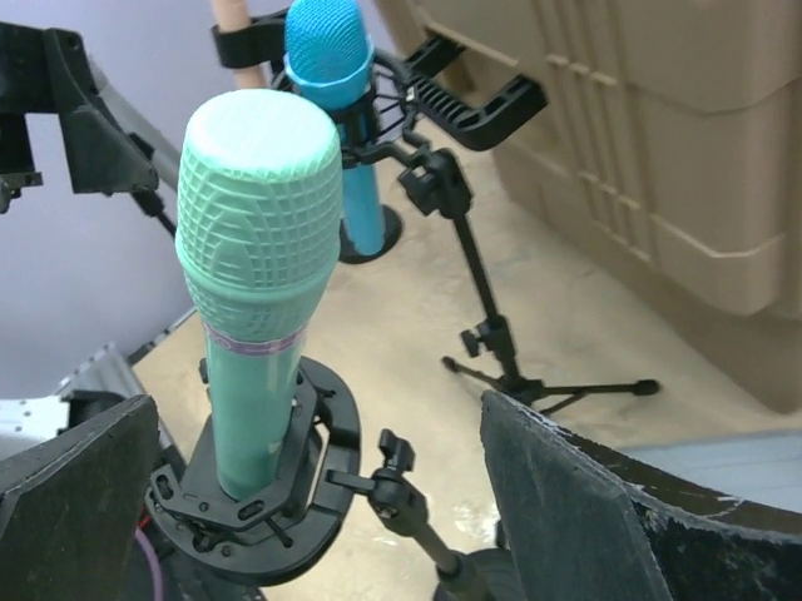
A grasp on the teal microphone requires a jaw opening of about 0.04 m.
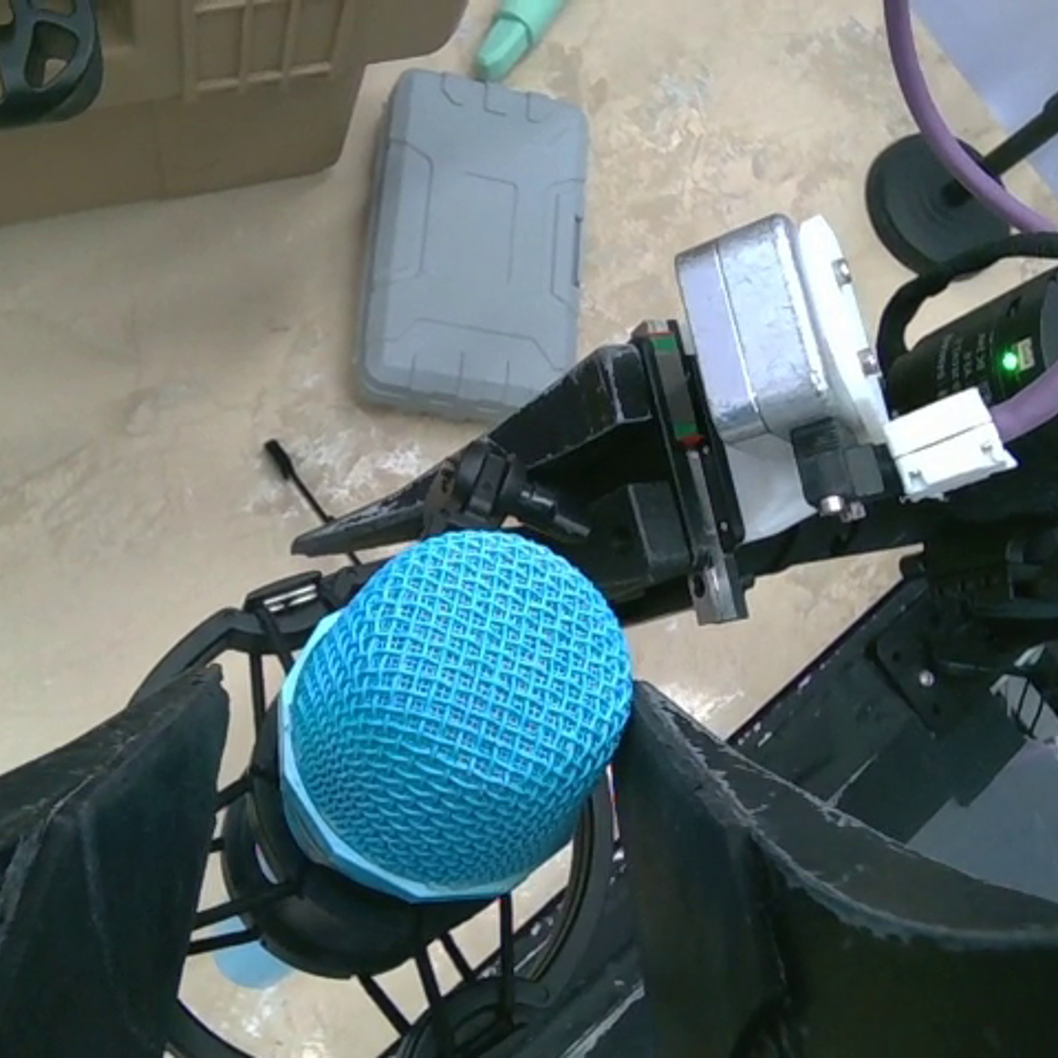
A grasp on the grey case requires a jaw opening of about 0.12 m.
